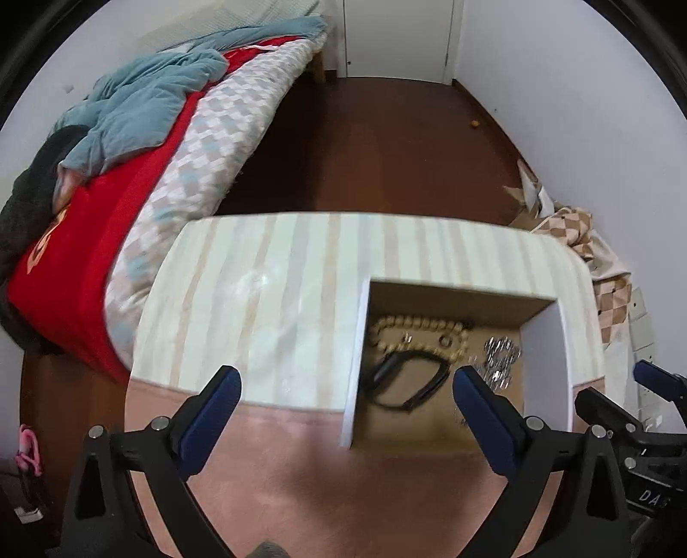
**what depth is the point at [311, 460] at
Round it.**
19 cm

**what depth is the point at [300, 176] at
Round it.**
100 cm

**what depth is the point at [324, 151] at
Round it.**
108 cm

**what depth is the point at [521, 386] at
Round it.**
21 cm

**what depth is the point at [475, 400] at
Round it.**
9 cm

**what depth is the point at [414, 84] at
Round it.**
152 cm

**How far away from the viewer does the point at [214, 342] sit? Round it.**
24 cm

